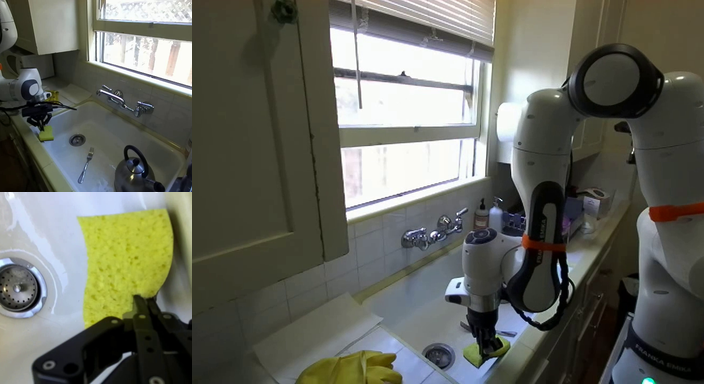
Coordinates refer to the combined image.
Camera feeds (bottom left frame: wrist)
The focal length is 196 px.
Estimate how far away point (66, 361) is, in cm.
8.8
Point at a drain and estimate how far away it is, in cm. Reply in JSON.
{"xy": [15, 288], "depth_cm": 35.0}
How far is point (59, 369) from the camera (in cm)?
8.3
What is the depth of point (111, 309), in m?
0.187
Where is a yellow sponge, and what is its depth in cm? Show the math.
Location: (127, 253)
Edges: (124, 213), (130, 311)
Apparent span = sqrt((130 - 124)^2 + (311 - 213)^2) = 98 px
Real span ≈ 8.8 cm
Depth = focal length * real span / apparent span = 196 * 8.8 / 98 = 17.6 cm
